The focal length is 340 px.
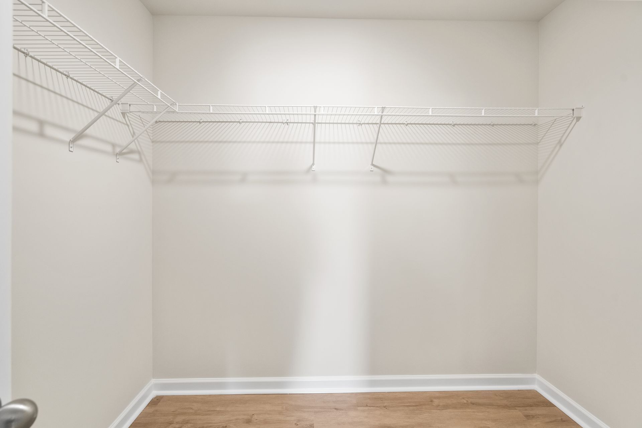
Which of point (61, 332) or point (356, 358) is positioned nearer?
point (61, 332)

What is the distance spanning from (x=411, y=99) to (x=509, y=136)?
72 centimetres

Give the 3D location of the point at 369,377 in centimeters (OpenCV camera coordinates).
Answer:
(33, 111, 232)

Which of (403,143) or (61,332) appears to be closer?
(61,332)

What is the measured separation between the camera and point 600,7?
1.86 metres

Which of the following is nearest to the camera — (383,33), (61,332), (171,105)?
(61,332)

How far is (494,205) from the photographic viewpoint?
2.36 meters

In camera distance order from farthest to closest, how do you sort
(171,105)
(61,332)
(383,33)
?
(383,33) > (171,105) > (61,332)

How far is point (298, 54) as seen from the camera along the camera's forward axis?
2303 mm

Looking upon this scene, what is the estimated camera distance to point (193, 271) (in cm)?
230

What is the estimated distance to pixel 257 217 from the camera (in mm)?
2309

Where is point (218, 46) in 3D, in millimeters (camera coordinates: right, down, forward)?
(-680, -1117, 2281)

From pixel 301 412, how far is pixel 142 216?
1.56 meters

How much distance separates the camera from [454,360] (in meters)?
2.35

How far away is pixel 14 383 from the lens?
4.00ft

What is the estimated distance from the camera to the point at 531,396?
2.25m

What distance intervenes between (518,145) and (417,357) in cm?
161

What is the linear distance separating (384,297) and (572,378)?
1188mm

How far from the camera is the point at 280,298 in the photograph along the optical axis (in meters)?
2.31

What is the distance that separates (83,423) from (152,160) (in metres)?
1.50

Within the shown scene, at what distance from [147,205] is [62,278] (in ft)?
2.74

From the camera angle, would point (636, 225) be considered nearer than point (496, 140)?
Yes

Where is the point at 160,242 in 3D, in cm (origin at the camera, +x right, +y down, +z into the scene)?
(-107, 19, 229)
